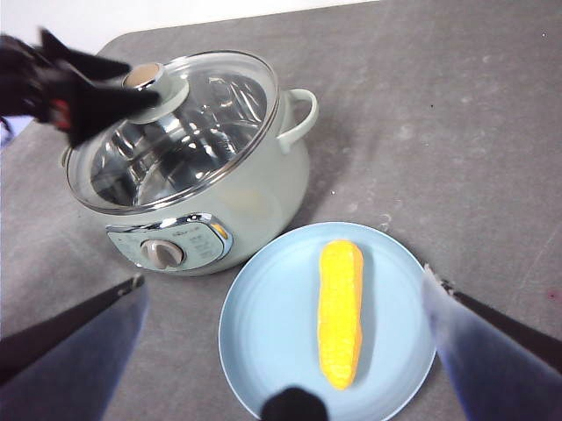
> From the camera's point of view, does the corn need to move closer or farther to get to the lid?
farther
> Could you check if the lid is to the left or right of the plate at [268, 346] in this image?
left
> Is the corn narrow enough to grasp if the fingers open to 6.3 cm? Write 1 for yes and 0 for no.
1
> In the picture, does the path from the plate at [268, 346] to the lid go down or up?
up
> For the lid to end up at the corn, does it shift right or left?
right
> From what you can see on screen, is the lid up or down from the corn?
up
